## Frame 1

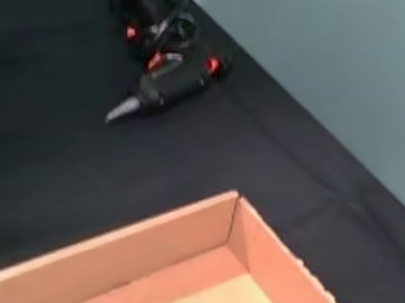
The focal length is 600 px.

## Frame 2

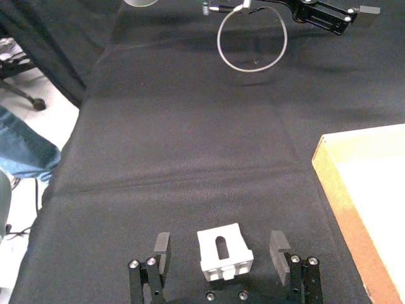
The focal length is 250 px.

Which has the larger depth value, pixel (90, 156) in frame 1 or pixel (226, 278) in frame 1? Between pixel (90, 156) in frame 1 and pixel (226, 278) in frame 1, the greater distance from the camera belongs to pixel (90, 156) in frame 1.
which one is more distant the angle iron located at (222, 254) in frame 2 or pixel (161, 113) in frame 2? Of the angle iron located at (222, 254) in frame 2 and pixel (161, 113) in frame 2, the camera is farther from pixel (161, 113) in frame 2.
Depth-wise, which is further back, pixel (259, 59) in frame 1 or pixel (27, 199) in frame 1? Of pixel (259, 59) in frame 1 and pixel (27, 199) in frame 1, the more remote from the camera is pixel (259, 59) in frame 1.
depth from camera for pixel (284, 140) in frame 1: From the look of it, pixel (284, 140) in frame 1 is 17.4 inches from the camera.
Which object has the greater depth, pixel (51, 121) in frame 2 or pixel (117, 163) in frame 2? Of pixel (51, 121) in frame 2 and pixel (117, 163) in frame 2, the one with the larger depth is pixel (51, 121) in frame 2.
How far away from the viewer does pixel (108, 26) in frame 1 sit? The depth of pixel (108, 26) in frame 1 is 20.4 inches.
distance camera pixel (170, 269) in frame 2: From the look of it, pixel (170, 269) in frame 2 is 7.9 inches from the camera.
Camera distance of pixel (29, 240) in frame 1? From the lens, pixel (29, 240) in frame 1 is about 13.3 inches away.
